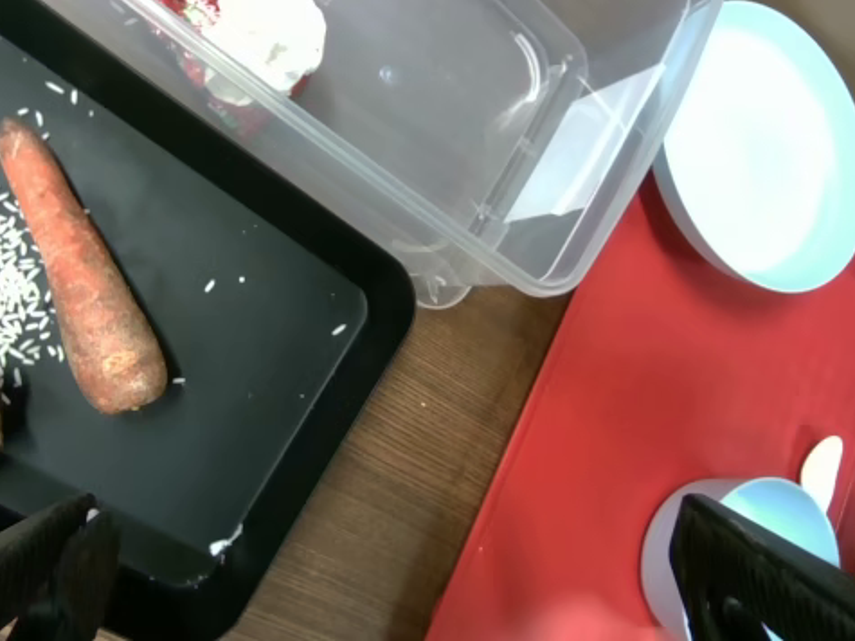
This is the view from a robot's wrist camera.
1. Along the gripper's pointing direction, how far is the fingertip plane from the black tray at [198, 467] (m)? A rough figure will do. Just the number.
0.14
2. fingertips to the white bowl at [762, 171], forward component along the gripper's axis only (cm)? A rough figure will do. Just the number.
32
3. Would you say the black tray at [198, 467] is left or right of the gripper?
left
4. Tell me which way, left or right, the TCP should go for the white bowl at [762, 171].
right
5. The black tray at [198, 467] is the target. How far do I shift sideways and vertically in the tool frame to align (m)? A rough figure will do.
0.09 to the left, then 0.11 down
